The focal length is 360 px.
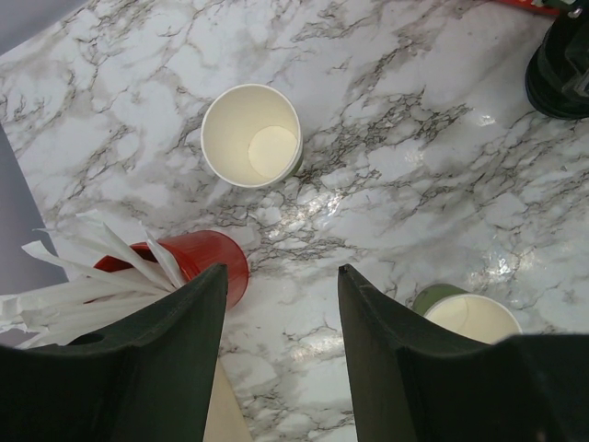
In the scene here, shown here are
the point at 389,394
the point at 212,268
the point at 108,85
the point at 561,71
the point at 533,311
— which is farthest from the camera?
the point at 108,85

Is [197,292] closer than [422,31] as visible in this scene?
Yes

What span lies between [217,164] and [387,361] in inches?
11.43

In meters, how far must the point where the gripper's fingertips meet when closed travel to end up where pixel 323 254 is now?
0.286

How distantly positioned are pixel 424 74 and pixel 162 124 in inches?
12.64

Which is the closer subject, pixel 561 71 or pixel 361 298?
pixel 361 298

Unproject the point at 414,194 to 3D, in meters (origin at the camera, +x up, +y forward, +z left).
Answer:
(0.035, 0.414, -0.135)

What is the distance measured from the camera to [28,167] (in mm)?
483

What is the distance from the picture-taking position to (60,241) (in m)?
0.483

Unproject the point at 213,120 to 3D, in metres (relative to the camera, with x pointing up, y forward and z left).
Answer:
(0.095, 0.326, 0.075)

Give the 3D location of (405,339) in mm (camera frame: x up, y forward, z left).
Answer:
(-23, 73, -22)

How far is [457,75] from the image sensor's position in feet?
1.313

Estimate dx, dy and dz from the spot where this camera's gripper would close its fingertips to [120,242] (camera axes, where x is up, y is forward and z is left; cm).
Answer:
(0.5, 13.0, 13.1)

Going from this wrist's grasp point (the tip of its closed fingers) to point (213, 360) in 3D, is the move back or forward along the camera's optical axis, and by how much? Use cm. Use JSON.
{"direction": "back", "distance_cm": 2.5}

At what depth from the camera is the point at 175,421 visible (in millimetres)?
85

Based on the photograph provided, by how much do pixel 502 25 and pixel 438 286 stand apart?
0.296 m

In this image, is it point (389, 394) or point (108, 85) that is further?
point (108, 85)

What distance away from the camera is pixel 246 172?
39.3 centimetres

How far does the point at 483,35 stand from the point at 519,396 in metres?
0.464

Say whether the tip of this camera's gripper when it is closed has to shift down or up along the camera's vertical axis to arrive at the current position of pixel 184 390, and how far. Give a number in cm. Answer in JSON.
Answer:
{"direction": "down", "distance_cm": 2.4}

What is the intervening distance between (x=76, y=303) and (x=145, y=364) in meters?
0.268

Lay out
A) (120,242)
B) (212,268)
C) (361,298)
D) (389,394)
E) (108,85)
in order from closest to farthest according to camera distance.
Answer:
(389,394)
(361,298)
(212,268)
(120,242)
(108,85)

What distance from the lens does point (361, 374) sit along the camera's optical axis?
96mm

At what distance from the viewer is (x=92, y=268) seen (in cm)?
28.7

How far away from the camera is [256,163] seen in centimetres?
43.5

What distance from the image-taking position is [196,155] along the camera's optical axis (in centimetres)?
44.8

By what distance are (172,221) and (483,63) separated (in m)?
0.409
